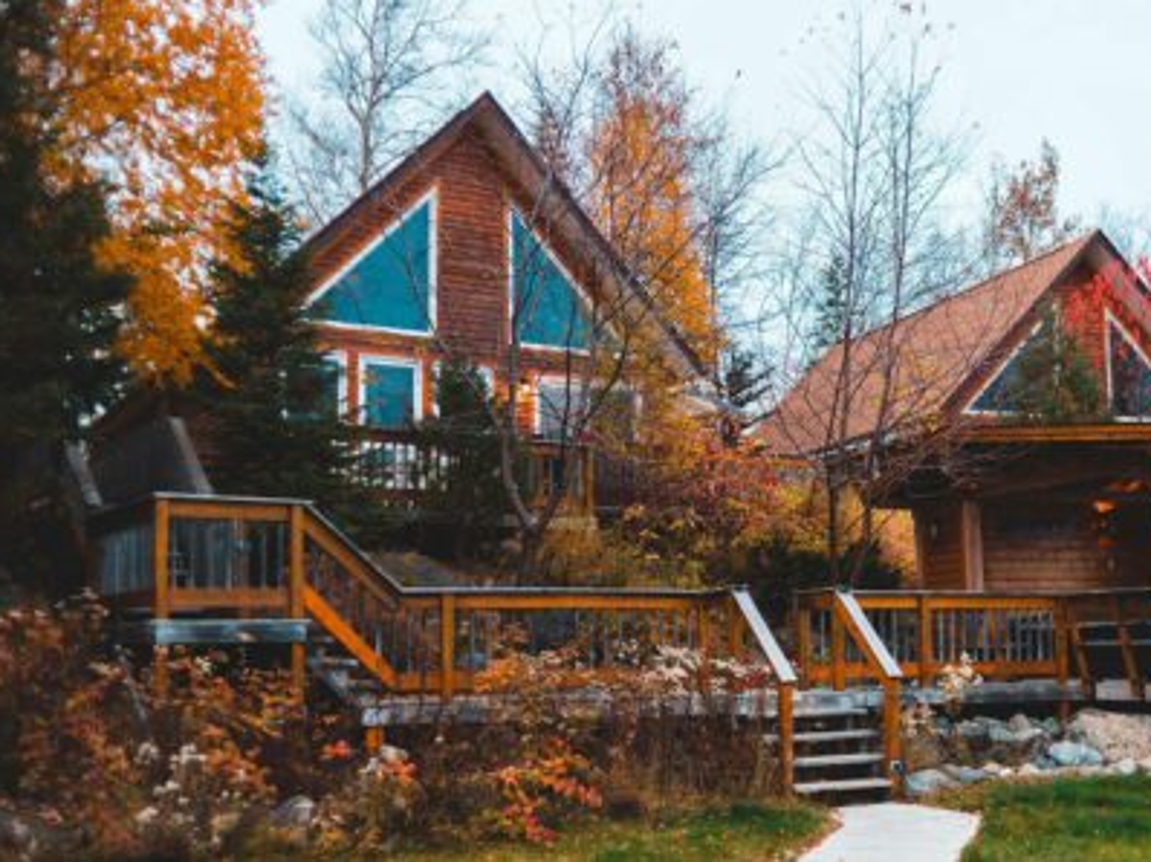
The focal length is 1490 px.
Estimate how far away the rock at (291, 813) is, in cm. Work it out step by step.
Opposite edges: (271, 812), (315, 811)
Actual size ~ 30.6 cm
Apparent size = sqrt((315 - 271)**2 + (812 - 811)**2) = 44 px
Distance from the camera = focal length * actual size / apparent size = 1490 * 30.6 / 44 = 1036.2 cm
